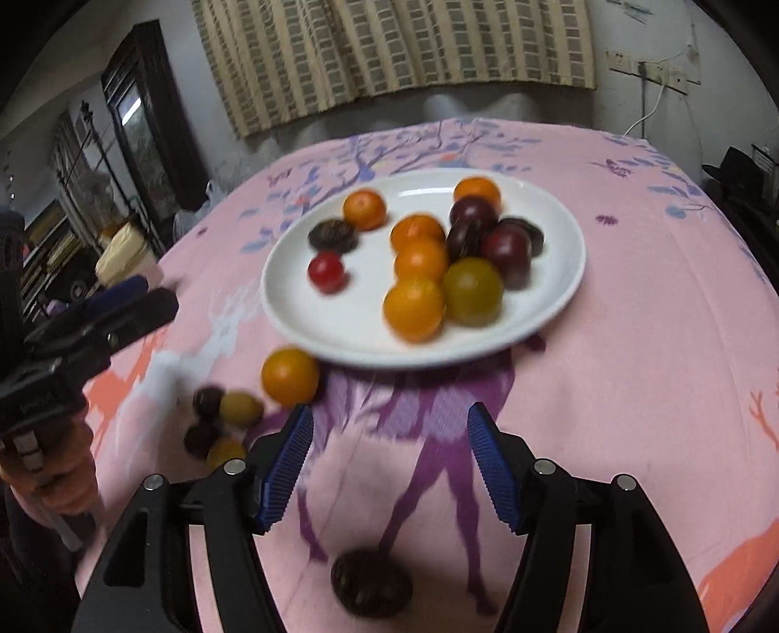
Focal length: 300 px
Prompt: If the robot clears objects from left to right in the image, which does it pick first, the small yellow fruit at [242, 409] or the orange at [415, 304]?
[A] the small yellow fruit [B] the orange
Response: [A] the small yellow fruit

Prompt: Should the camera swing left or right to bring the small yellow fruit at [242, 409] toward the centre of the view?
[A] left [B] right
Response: [A] left

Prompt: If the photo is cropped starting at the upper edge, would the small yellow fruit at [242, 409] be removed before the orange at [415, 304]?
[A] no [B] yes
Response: [A] no

